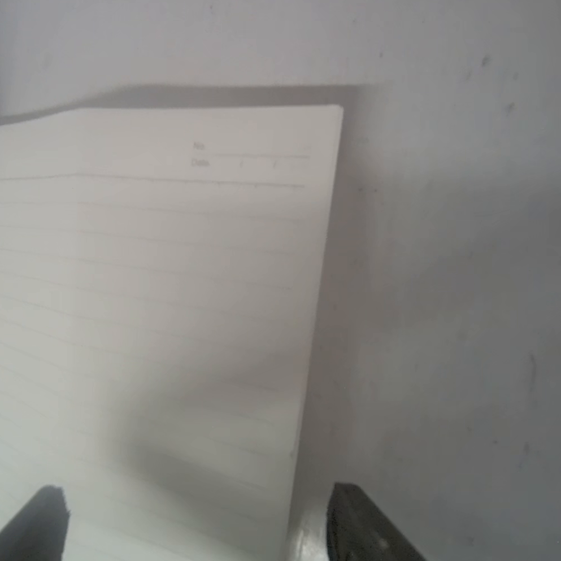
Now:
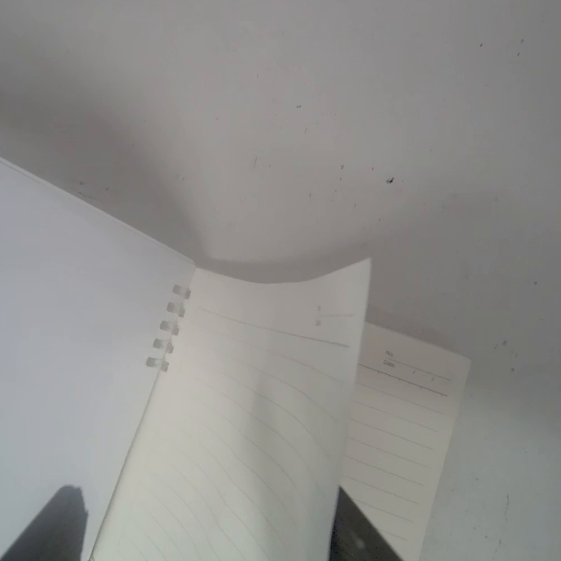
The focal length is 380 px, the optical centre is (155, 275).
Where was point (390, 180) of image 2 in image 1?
out of view
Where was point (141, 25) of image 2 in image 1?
out of view
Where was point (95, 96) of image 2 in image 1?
out of view
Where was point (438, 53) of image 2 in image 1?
out of view
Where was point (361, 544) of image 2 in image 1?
on the gripper
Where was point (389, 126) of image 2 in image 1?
out of view
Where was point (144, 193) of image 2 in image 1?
out of view
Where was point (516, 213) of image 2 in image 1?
out of view
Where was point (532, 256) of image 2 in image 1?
out of view
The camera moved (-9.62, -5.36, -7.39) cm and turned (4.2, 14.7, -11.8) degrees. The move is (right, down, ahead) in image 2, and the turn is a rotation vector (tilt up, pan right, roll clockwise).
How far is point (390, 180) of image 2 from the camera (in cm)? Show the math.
In image 1: out of view, so can't triangulate
Depth ~ 19.1 cm
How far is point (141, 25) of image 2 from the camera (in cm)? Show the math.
In image 1: out of view, so can't triangulate
Depth ~ 23.0 cm
